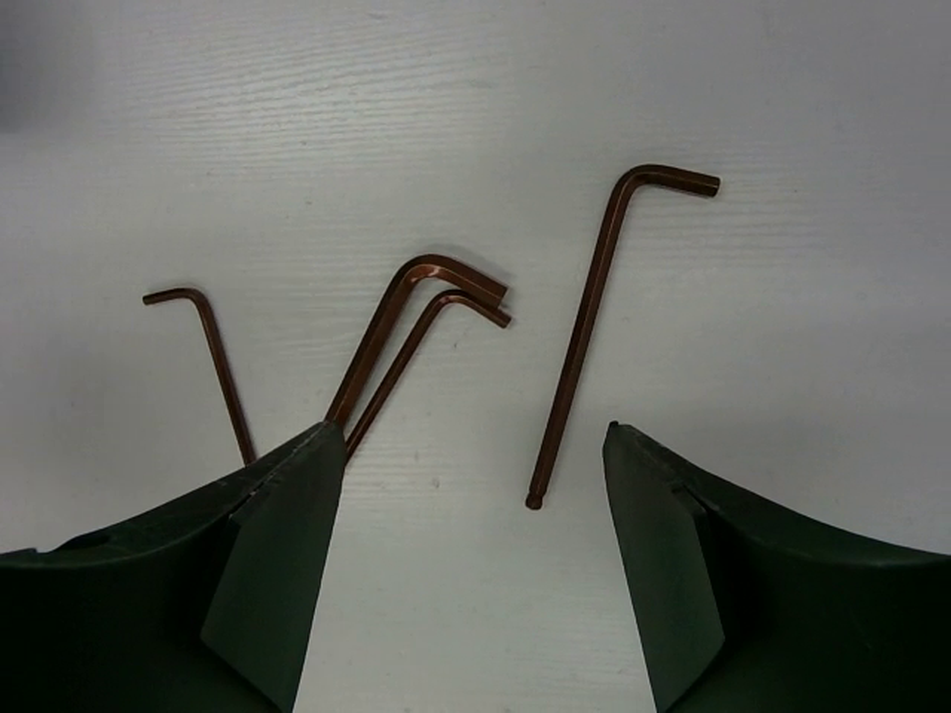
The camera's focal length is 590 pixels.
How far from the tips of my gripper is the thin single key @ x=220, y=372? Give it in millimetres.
177 mm
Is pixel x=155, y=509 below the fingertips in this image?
Yes
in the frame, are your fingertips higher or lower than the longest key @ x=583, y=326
Lower
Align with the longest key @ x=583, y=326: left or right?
Right
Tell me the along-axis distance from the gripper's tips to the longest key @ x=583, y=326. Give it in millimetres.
89 mm
